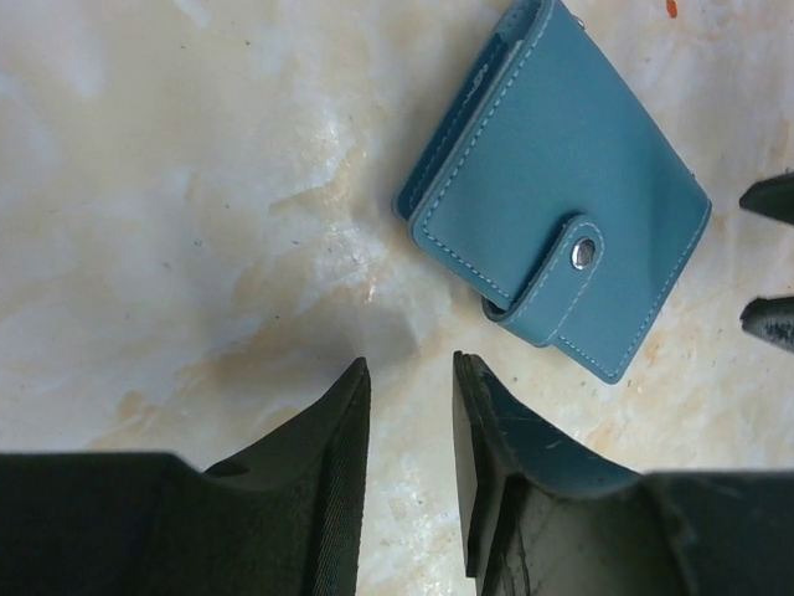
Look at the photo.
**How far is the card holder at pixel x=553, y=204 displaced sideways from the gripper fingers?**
3.8 cm to the right

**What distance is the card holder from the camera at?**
15.1 cm

